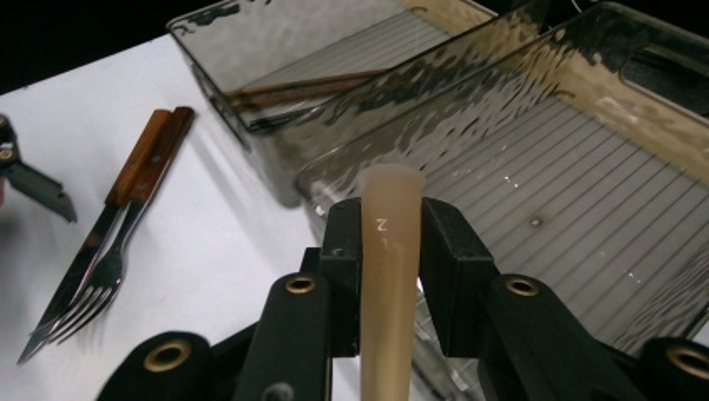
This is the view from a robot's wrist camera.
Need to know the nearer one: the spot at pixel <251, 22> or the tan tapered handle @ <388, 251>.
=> tan tapered handle @ <388, 251>
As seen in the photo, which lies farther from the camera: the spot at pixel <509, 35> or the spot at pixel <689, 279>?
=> spot at pixel <509, 35>
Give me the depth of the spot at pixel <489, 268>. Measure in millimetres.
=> 69
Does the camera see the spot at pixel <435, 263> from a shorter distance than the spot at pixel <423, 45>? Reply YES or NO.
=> YES
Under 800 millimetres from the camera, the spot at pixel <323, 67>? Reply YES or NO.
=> YES
